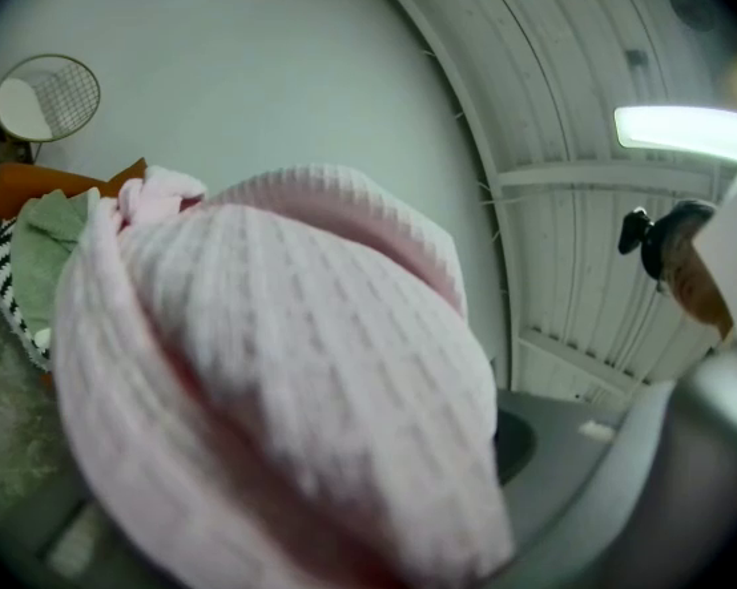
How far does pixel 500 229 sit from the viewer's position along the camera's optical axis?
154.6 cm

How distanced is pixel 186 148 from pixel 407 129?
1.306 meters

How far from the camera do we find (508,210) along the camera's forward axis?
55.45 inches

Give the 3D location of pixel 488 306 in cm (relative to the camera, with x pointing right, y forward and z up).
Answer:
(131.1, 203.6, -13.9)

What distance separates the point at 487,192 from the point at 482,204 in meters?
0.137

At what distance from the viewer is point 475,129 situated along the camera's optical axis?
1.107 m

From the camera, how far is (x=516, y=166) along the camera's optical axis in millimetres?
1192

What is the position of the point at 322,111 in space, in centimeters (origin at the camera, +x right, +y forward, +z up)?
(-24.0, 85.4, 102.7)

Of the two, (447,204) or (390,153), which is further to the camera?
(447,204)

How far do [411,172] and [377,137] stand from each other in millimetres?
320

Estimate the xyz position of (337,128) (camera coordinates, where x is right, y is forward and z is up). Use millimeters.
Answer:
(-164, 923, 945)

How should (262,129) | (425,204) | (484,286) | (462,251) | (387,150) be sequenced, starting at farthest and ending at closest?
(484,286) → (462,251) → (425,204) → (387,150) → (262,129)

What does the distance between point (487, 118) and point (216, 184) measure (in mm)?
1805

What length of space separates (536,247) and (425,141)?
4.437 ft

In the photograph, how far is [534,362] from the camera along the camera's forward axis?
246.1cm

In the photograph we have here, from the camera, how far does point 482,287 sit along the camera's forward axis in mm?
1876

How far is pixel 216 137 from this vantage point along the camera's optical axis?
66.9 cm

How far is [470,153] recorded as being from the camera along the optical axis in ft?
4.374

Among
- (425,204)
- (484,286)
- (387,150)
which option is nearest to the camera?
(387,150)

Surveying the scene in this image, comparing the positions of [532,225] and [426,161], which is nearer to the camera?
[426,161]

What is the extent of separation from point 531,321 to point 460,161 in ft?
6.595

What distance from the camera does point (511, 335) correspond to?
2.580 m

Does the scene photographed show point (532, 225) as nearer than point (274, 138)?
No
